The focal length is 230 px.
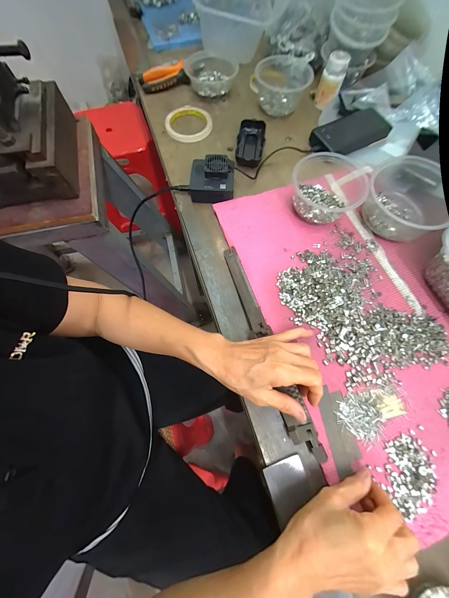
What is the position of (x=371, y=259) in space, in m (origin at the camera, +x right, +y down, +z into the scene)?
(0.242, -0.066, 0.378)

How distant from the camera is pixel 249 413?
314 mm

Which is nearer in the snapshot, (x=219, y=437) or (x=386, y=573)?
(x=386, y=573)

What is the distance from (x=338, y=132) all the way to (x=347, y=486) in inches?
22.53

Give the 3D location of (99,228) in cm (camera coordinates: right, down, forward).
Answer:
(-27.2, -15.3, 50.0)

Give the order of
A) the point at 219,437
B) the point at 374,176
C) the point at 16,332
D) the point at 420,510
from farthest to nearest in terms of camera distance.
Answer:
the point at 219,437 > the point at 374,176 > the point at 420,510 > the point at 16,332

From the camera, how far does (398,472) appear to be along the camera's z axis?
276mm

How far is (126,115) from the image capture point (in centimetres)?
78.7

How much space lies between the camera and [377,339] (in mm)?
330

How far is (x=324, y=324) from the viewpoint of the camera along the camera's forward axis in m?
0.338

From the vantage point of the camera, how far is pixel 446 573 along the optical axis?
0.254 meters

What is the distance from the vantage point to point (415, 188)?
407 mm

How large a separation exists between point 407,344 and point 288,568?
0.969ft

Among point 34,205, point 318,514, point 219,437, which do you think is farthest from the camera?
point 219,437

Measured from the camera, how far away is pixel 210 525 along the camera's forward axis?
0.403 m

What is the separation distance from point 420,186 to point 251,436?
2.945 ft

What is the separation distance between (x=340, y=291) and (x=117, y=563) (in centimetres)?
55.4

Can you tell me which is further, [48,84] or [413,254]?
[48,84]

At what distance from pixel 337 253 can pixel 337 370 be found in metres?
0.187

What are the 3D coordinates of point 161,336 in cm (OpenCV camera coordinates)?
(-8.2, 4.9, 30.0)

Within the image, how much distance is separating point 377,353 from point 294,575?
0.848 ft

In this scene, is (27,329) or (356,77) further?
(356,77)

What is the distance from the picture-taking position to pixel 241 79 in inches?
20.05
